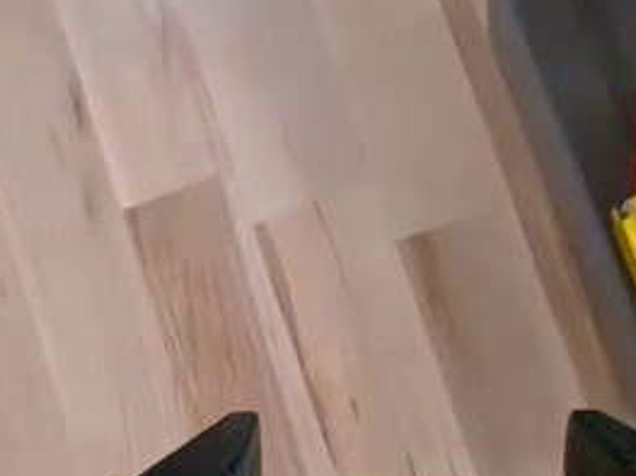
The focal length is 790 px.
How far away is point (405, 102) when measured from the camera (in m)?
0.285

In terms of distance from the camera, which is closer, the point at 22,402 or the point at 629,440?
the point at 629,440

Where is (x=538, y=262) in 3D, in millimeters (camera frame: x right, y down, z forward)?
(77, 9, 271)

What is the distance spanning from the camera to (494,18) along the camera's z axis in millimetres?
283

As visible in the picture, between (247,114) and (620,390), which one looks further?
(247,114)

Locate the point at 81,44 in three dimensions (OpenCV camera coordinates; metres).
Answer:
(-0.088, -0.071, 0.302)

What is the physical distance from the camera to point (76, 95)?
0.299 meters

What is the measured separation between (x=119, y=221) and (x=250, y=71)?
0.073 m

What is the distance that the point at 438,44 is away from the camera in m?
0.286

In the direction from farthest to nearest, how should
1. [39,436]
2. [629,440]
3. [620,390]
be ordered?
[39,436], [620,390], [629,440]

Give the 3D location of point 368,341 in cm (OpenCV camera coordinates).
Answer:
(1.8, 3.7, 27.4)

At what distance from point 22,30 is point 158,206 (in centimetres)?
8.6

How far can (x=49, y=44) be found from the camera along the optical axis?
0.995 feet

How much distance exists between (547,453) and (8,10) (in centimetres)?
25.7

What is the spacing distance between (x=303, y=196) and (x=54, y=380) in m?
0.113

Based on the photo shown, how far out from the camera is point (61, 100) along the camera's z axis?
0.300 m

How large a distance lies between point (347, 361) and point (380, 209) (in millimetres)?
55

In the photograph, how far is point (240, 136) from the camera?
290 mm

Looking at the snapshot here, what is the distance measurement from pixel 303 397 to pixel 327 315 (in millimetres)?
30

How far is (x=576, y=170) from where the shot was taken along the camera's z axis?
10.58 inches

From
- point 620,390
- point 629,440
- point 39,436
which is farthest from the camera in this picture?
point 39,436

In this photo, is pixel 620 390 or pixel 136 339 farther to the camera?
pixel 136 339

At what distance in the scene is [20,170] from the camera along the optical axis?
0.976ft
